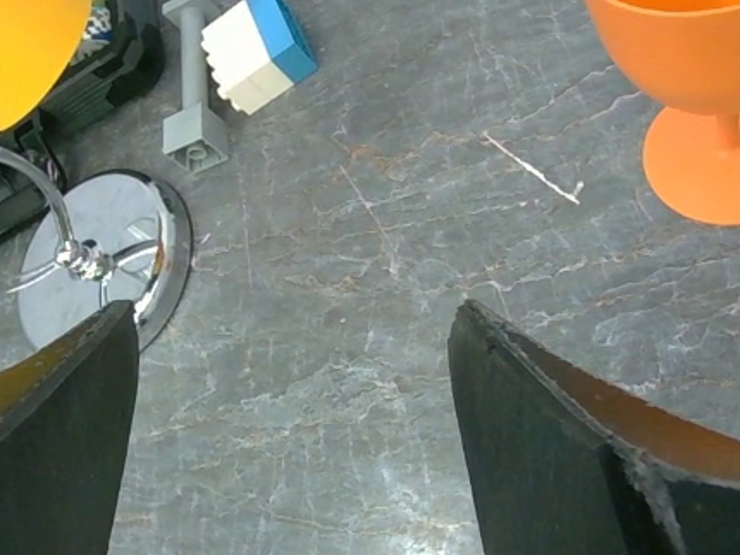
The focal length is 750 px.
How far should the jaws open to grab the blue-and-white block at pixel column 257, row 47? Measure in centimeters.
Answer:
I'd say 6.4 cm.
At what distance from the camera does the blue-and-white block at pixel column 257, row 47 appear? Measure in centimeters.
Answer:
That's 48.3 cm.
